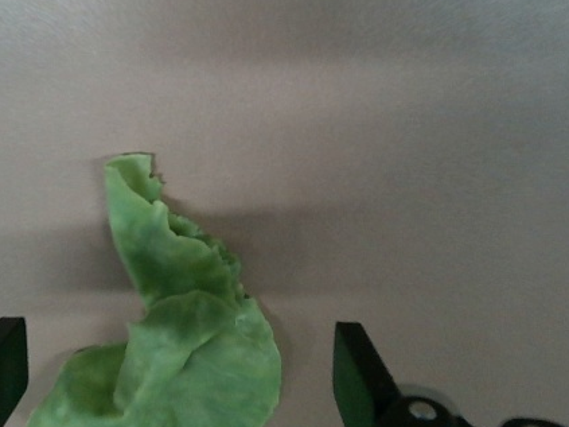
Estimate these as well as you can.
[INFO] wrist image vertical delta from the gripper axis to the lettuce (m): down 0.040
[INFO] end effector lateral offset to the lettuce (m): left 0.003
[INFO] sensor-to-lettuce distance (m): 0.208
